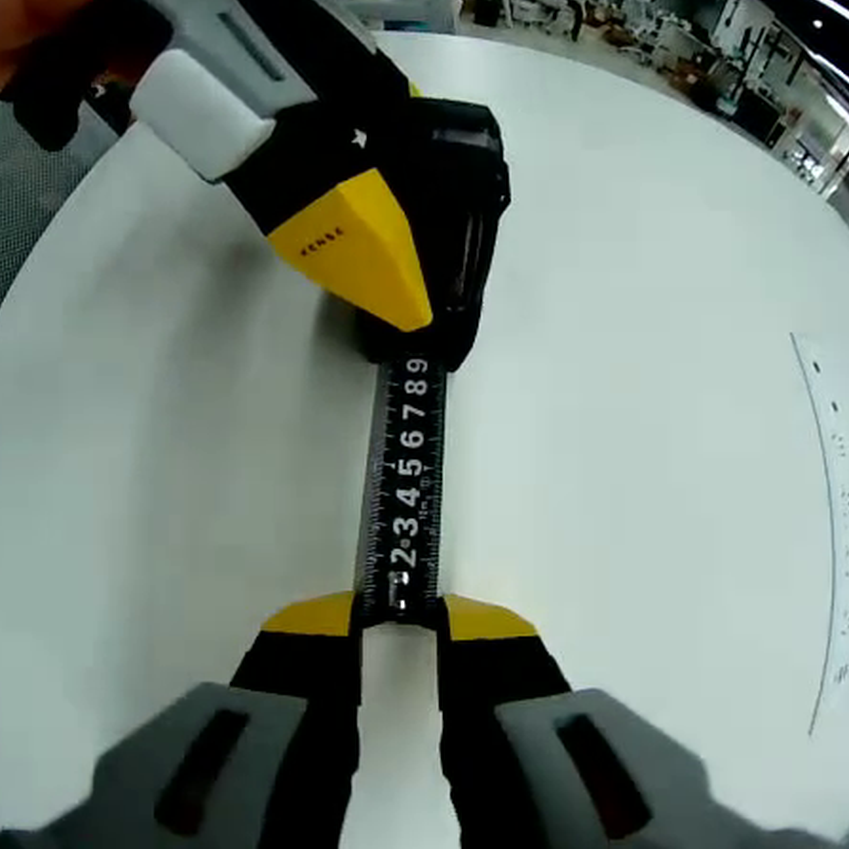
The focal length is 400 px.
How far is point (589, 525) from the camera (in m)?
0.138
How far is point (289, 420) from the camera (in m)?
0.148
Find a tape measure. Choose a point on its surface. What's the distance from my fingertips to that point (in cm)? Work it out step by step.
Where the fingertips would meet: pixel (416, 590), depth ≈ 12.5 cm
Tape measure: pixel (403, 496), depth ≈ 12.5 cm
Forward = object depth - fingertip depth = 12.5 - 12.5 = 0.0 cm
Right of the fingertips ≈ -0.4 cm
Down from the fingertips ≈ -3.3 cm
Distance = √(forward² + right² + down²) = √(0.0² + (-0.4)² + (-3.3)²) = 3.3 cm
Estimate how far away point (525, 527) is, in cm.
13.7
